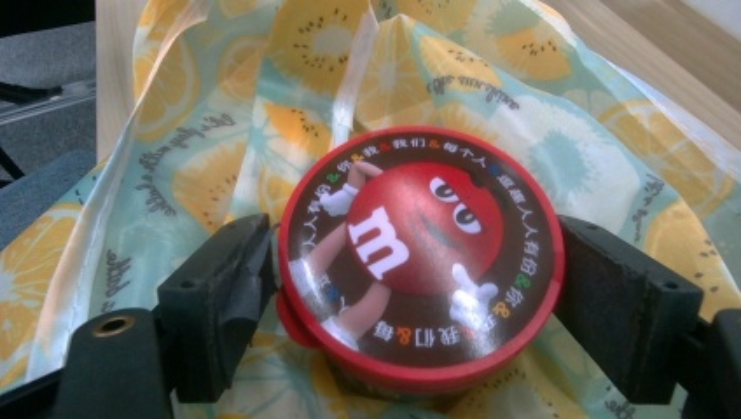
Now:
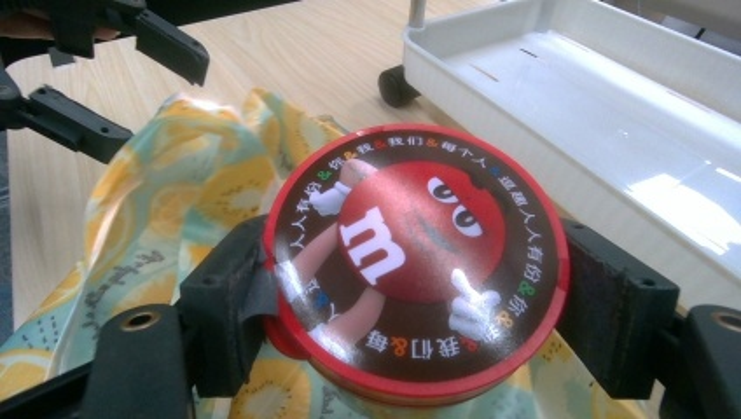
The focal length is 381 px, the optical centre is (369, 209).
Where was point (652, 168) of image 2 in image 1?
out of view
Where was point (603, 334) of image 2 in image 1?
on the gripper
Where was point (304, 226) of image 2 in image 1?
moved
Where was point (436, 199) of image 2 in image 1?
moved
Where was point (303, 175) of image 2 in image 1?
moved
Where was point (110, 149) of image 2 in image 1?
moved
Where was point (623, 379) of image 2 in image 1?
on the gripper
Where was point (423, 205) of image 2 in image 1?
moved
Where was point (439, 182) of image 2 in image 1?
moved
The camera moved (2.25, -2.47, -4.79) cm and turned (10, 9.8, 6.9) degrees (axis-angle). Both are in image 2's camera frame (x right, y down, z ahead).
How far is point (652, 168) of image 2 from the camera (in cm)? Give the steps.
Same point in image 1: out of view, so can't triangulate
Depth by eye ≈ 26.4 cm
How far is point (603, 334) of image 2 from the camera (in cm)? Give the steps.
Same point in image 1: it moves with the camera, so can't triangulate
Depth by eye ≈ 7.4 cm
